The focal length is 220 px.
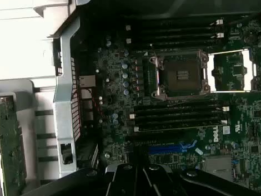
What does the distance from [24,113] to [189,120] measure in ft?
0.899

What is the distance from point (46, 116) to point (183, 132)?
0.755 feet

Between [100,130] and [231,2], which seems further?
[100,130]

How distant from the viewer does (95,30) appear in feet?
1.125

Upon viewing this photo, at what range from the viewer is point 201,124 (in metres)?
0.360

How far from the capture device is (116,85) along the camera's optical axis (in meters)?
0.351

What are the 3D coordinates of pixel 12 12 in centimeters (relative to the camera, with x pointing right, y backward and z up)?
(-19.7, -35.1, 14.3)

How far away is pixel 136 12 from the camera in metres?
0.318

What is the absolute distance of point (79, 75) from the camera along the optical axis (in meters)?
0.323

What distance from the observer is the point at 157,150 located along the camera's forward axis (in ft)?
1.184

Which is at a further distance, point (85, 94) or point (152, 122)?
point (152, 122)

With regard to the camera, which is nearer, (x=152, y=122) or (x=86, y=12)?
(x=86, y=12)

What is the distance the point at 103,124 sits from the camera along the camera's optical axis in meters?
0.355

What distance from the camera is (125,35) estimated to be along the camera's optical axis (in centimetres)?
34.0

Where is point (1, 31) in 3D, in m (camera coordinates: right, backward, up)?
(-0.217, -0.353, 0.112)

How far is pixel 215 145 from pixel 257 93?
11.0cm

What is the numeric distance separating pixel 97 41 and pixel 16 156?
0.214 metres
